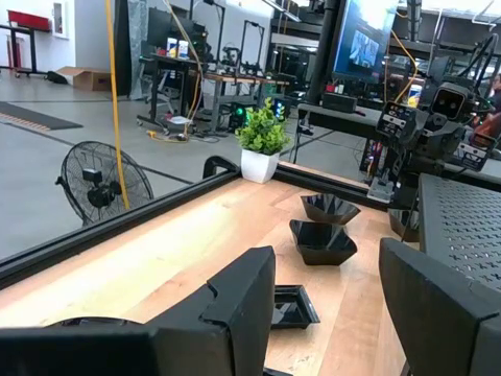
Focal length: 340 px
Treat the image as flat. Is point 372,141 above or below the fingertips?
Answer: In the image, point 372,141 is above the fingertips.
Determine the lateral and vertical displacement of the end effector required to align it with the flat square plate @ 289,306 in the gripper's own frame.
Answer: Move the gripper 15 mm left and 193 mm down.
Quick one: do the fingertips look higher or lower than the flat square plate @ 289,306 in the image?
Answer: In the image, the fingertips appear higher than the flat square plate @ 289,306.
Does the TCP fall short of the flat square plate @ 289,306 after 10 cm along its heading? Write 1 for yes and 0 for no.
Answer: 1
